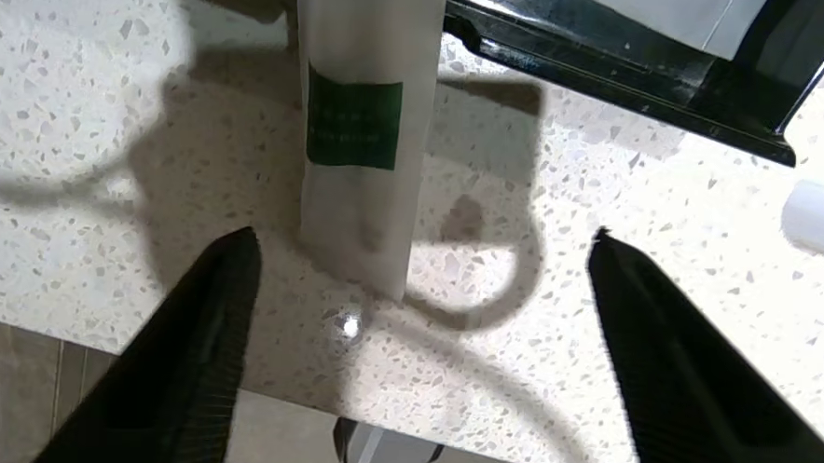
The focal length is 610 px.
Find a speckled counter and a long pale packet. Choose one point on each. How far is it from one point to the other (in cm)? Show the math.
Speckled counter: pixel (13, 127), depth ≈ 19.8 cm
Long pale packet: pixel (358, 109), depth ≈ 15.1 cm
Offset across the image ≈ 11.5 cm
Depth offset = 19.8 - 15.1 = 4.7 cm
Total distance = sqrt(offset across the image^2 + depth offset^2) = sqrt(11.5^2 + 4.7^2) = 12.4 cm
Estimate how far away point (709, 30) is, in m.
0.16
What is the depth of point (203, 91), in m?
0.19
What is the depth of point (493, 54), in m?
0.13
